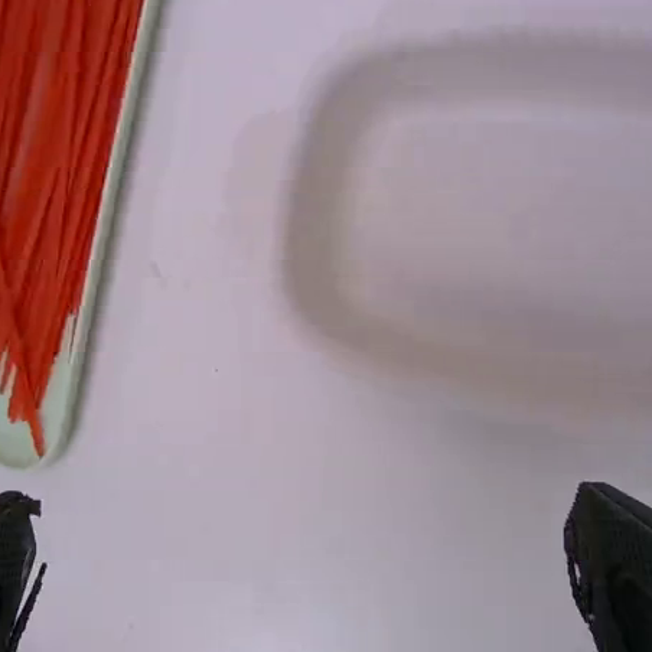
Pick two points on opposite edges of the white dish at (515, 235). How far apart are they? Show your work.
Actual size: about 15.4 cm
Edge pixels: (517, 394), (531, 37)
Apparent size = sqrt((531 - 517)^2 + (394 - 37)^2) = 357 px
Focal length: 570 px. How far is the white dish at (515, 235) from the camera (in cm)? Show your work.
Distance = focal length * actual size / apparent size = 570 * 15.4 / 357 = 24.6 cm
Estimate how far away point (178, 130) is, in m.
0.30
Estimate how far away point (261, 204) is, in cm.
28.4
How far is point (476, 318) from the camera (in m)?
0.25
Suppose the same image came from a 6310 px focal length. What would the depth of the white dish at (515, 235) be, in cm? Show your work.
Distance = focal length * actual size / apparent size = 6310 * 15.4 / 357 = 272.2 cm
